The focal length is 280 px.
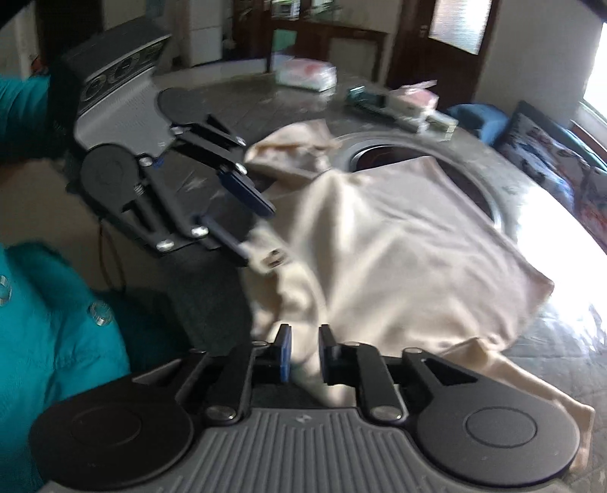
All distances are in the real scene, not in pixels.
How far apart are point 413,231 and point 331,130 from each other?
0.837ft

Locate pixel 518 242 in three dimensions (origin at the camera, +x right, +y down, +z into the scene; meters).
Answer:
(0.315, -0.032, 0.324)

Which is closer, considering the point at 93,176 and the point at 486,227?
the point at 93,176

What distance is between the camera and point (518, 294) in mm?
255

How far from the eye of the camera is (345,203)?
0.300 meters

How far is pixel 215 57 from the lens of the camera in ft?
10.943

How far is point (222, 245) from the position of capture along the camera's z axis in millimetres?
206

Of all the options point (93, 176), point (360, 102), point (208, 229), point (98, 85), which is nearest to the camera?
point (98, 85)

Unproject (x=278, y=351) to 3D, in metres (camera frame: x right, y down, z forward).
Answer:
(-0.009, 0.032, 0.100)

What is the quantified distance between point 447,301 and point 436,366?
0.194m

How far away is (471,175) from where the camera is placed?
42.2cm

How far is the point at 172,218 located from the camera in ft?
0.569

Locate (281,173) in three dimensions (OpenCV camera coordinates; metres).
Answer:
(-0.027, -0.114, 0.339)

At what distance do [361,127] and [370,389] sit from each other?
50.7 cm

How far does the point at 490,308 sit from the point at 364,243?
15.2 centimetres

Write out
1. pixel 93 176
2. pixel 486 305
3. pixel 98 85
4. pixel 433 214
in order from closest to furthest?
pixel 98 85 < pixel 93 176 < pixel 486 305 < pixel 433 214

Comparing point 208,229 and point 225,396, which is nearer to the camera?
point 225,396

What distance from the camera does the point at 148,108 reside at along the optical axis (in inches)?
6.51

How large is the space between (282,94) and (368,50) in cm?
236.8

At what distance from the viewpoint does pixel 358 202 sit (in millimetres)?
321

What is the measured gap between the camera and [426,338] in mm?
220

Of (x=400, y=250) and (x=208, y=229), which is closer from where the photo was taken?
(x=208, y=229)

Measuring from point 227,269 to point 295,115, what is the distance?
0.366 meters
